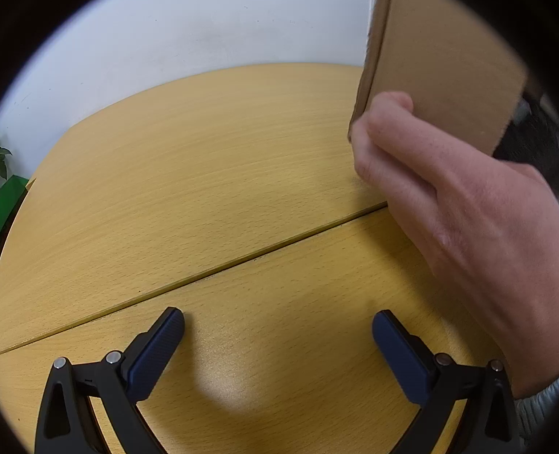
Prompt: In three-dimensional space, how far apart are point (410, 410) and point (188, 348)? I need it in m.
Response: Around 0.137 meters, point to point.

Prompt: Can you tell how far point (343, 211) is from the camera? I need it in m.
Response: Maybe 0.170 meters.

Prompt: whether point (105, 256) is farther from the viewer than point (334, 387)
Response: Yes

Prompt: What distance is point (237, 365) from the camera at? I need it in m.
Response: It's 0.102 meters away.

